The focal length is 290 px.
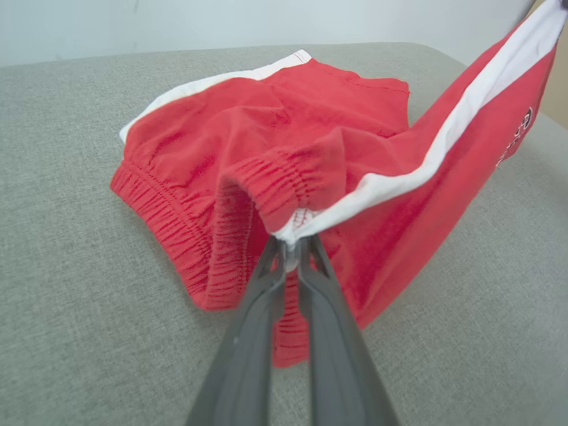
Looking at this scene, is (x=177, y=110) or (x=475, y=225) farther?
(x=475, y=225)

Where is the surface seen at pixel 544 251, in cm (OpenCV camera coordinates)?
(21.6, 3.2, 23.2)

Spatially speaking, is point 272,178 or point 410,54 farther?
point 410,54

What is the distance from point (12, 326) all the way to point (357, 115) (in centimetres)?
26.4

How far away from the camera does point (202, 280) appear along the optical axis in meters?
0.13

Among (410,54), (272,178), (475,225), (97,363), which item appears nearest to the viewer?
(272,178)

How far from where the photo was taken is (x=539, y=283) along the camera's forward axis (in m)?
0.21

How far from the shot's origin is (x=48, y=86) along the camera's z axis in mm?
230

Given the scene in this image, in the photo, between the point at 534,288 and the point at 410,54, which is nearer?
the point at 534,288

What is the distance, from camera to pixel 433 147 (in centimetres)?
13.1

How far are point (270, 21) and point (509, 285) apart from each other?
0.56m

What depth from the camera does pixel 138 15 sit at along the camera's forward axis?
416mm

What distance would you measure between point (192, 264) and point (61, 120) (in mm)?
161

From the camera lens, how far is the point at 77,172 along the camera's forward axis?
6.82 inches

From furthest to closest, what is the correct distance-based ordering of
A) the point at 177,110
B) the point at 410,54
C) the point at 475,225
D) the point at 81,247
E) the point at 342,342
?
the point at 410,54, the point at 475,225, the point at 177,110, the point at 81,247, the point at 342,342

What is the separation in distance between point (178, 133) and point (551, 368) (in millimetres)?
278

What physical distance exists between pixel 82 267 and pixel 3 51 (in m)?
0.42

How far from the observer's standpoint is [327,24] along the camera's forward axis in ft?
1.96

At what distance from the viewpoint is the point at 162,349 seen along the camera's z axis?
0.13m

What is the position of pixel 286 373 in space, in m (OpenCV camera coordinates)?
(0.001, 0.075, 0.137)

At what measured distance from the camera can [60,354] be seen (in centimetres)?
11.9

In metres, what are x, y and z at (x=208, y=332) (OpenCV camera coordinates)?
(-0.035, 0.056, 0.138)

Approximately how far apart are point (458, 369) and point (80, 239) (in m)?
0.22
